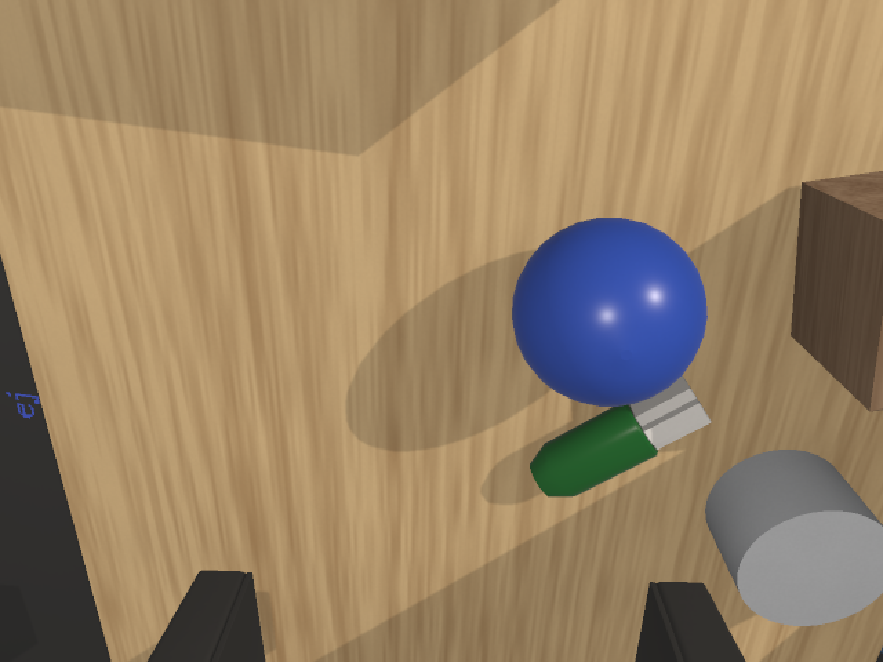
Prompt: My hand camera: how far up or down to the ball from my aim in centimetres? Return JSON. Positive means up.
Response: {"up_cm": 4.5}

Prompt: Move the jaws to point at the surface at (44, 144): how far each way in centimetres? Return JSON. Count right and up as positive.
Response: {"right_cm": -9.3, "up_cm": 6.8}

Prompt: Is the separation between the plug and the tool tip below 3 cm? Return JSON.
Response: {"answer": false}

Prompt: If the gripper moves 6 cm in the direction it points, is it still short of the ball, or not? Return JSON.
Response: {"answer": false}

